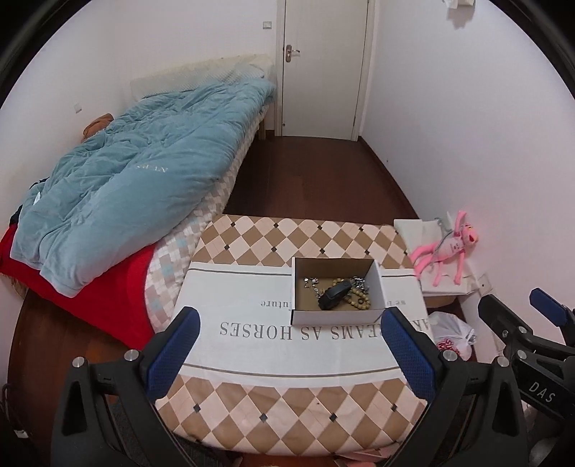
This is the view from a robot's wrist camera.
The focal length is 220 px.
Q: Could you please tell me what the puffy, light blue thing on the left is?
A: A blanket or comforter
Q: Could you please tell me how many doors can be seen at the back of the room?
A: There is one door.
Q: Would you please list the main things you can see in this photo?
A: I can see a bed with bedding, a door, a checked cloth, an open box with small items in it, a pink toy animal, a white plastic bag and black gripper parts.
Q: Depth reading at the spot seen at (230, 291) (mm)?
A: About 461 millimeters.
